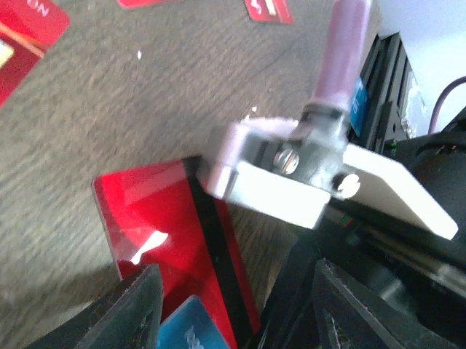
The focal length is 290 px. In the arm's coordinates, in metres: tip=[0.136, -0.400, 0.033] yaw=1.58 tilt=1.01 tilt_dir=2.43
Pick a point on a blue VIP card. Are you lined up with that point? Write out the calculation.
Blue VIP card: pixel (188, 329)
Going straight down, the gripper lands at: (237, 280)
Error right in the picture: about -0.007 m
Error up in the picture: about -0.016 m
Picture right, in the arm's axes = (cos(yaw), sin(yaw)) = (cos(1.58), sin(1.58)) = (-0.009, 1.000)
Picture up, in the arm's axes = (-sin(yaw), cos(yaw)) = (-1.000, -0.009)
Move = error right * picture right + error up * picture up = -0.007 * (-0.009, 1.000) + (-0.016) * (-1.000, -0.009) = (0.016, -0.007) m
New position = tip + move = (0.136, -0.400) + (0.016, -0.007) = (0.152, -0.407) m
Length of the move = sqrt(0.016^2 + (-0.007)^2) = 0.017 m
Lined up (within 0.02 m)? 0.017 < 0.02, so yes
